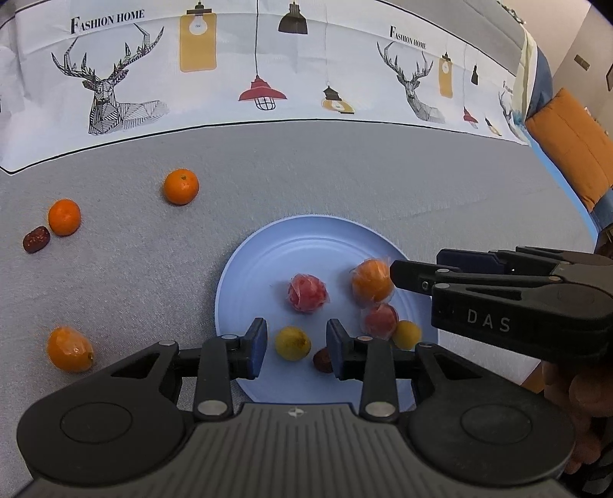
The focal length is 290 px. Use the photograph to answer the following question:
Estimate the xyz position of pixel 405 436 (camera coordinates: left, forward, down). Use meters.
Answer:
(-0.024, 0.052, 0.041)

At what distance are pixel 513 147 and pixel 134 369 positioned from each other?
108.2 centimetres

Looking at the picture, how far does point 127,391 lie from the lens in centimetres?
6.0

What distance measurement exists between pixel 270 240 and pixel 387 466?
0.227m

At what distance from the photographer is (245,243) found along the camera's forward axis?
239mm

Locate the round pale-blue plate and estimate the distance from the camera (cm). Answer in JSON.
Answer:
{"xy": [246, 284], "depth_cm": 23.9}

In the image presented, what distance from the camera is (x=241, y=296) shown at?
0.233 metres

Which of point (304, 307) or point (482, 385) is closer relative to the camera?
point (482, 385)

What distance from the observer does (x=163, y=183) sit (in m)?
0.287

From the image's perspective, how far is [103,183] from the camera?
26.6cm

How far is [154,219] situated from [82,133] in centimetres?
21.6

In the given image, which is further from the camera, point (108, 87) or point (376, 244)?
point (108, 87)

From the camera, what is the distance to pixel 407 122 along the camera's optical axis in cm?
51.5

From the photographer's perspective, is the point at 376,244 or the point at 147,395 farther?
the point at 376,244

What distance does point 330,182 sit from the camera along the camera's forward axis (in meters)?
0.348

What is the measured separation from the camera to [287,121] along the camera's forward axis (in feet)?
1.315

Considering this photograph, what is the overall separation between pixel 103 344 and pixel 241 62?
17.74 inches

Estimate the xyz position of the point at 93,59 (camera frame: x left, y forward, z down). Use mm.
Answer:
(325, 278, -312)
